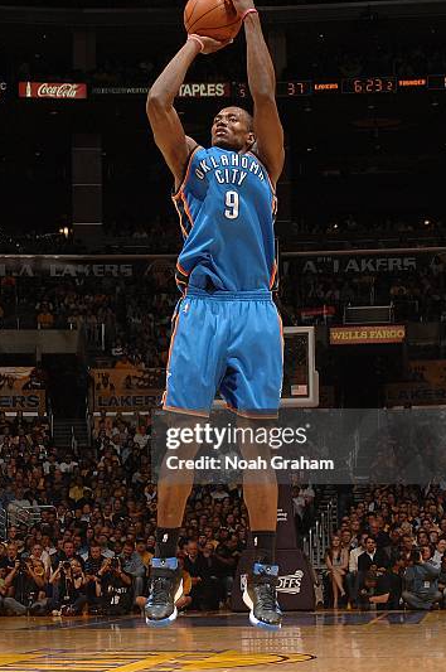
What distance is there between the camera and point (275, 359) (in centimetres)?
561

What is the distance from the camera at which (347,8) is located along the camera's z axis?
30595 millimetres

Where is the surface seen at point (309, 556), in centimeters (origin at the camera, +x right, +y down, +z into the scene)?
(124, 316, 1711)

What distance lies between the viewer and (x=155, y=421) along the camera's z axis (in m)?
20.7

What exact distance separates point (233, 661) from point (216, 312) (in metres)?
3.19

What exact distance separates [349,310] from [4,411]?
26.1 feet

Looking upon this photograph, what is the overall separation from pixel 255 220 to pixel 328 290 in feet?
72.5

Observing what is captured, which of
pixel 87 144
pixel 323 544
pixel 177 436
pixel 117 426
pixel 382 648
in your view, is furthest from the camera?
pixel 87 144

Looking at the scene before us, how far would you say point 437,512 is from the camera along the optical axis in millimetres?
17418

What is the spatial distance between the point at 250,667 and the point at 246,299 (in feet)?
9.14

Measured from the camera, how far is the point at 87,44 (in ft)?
104

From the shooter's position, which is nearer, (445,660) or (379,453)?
(445,660)

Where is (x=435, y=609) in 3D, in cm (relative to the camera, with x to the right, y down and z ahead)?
(270, 348, 1521)

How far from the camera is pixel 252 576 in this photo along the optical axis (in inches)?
221

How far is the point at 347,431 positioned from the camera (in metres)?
21.7

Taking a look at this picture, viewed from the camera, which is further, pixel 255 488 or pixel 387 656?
pixel 387 656

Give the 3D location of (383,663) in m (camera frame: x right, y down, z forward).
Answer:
(0.98, 1.99, 7.28)

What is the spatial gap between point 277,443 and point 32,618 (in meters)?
4.25

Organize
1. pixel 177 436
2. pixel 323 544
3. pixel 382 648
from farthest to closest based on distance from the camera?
1. pixel 323 544
2. pixel 382 648
3. pixel 177 436

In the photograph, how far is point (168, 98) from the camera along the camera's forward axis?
17.7 feet

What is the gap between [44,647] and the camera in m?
9.76

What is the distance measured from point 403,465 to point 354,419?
105 inches

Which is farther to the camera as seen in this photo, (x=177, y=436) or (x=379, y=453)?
(x=379, y=453)
